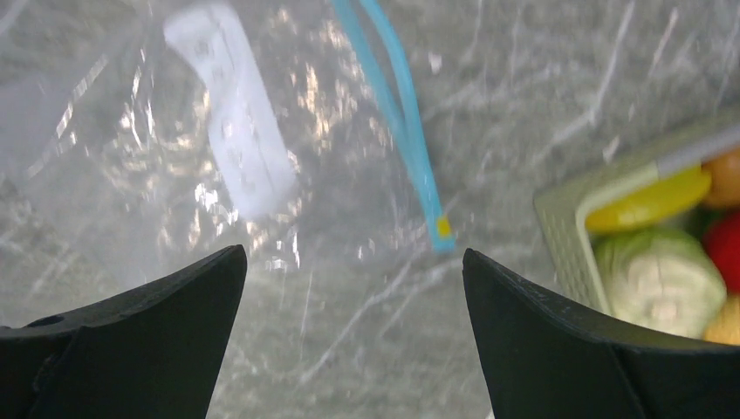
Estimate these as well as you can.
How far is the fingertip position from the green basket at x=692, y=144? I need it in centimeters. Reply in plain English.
Approximately 26.9 centimeters.

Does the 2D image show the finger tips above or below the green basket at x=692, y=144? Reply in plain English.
In the 2D image, the finger tips are below the green basket at x=692, y=144.

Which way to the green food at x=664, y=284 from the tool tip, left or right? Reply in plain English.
Right, judging by the image.

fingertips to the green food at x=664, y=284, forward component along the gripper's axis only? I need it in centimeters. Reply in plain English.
Roughly 4.9 centimeters.

